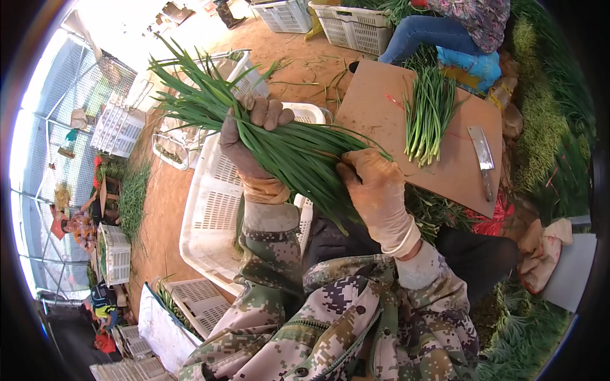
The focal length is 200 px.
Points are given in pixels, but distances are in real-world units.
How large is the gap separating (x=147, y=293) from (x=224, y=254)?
1.801 ft

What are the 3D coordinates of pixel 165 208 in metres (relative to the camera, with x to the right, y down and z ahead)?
(-1.134, 0.148, 1.260)

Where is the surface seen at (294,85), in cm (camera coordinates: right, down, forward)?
(-7.5, -61.8, 104.6)

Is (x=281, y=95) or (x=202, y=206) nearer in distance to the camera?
(x=202, y=206)

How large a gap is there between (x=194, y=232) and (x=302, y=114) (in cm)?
64.0

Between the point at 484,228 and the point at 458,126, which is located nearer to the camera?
the point at 458,126

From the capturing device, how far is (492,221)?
0.600 m

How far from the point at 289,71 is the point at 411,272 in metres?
1.251

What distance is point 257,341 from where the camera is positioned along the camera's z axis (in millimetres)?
179

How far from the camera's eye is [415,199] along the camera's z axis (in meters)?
0.617

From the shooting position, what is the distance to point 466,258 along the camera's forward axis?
1.415 ft

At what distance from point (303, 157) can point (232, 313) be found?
0.244 metres

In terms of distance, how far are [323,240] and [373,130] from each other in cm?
35.8

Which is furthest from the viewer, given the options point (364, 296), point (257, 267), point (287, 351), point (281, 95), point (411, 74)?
point (281, 95)

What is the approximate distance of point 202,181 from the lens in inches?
28.22

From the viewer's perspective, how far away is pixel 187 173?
1208mm

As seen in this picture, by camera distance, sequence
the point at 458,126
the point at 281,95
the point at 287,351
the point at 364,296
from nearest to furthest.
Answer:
the point at 287,351
the point at 364,296
the point at 458,126
the point at 281,95

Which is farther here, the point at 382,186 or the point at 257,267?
the point at 257,267

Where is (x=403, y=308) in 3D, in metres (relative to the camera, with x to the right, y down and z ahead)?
(0.178, 0.220, 0.279)

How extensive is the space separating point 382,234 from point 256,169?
0.188m

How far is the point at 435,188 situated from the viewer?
0.473 metres

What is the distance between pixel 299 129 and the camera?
24.3cm

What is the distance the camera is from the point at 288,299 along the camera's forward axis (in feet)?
0.939
